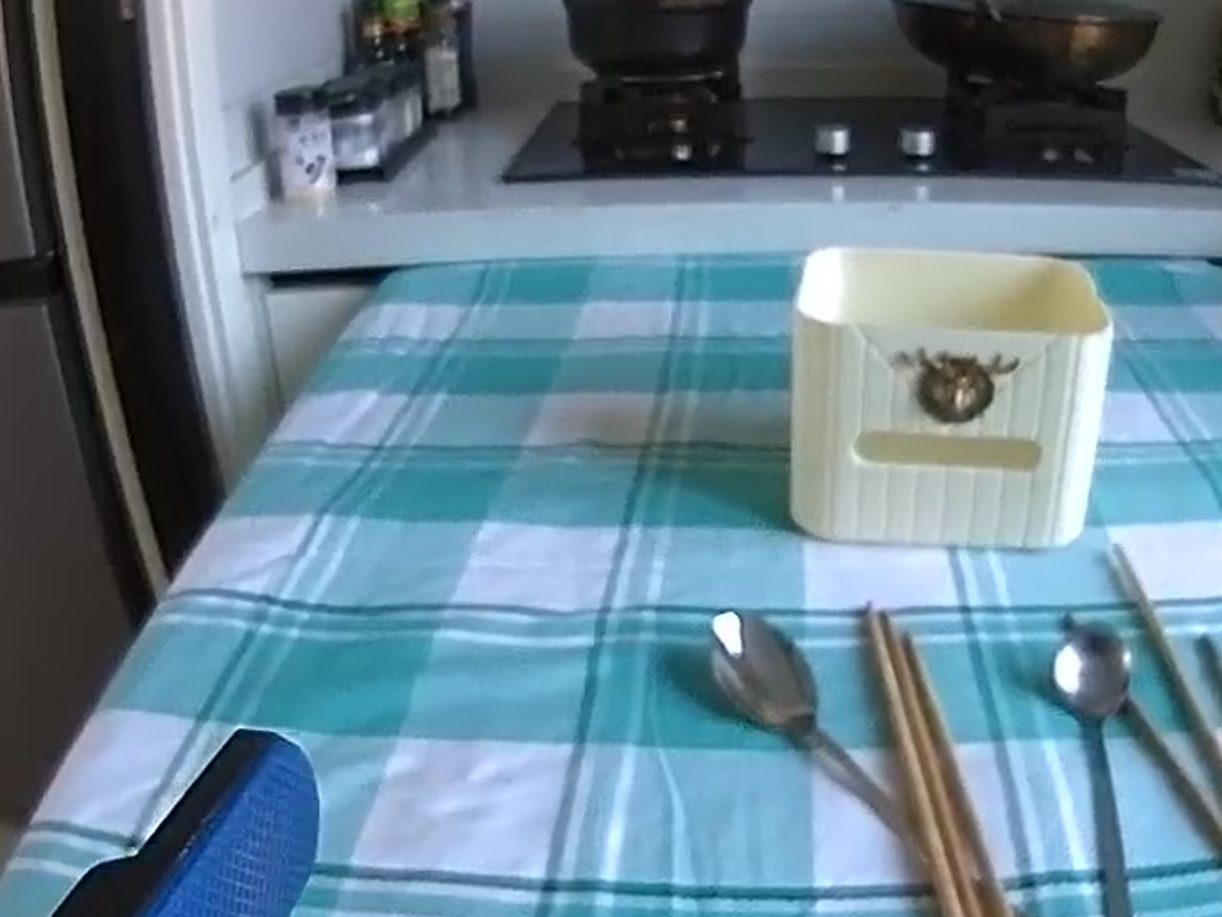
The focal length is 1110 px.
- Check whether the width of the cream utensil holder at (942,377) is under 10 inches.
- yes
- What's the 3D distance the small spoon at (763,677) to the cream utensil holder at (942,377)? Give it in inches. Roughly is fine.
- about 7 inches
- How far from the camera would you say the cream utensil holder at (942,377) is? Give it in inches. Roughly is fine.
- about 22 inches
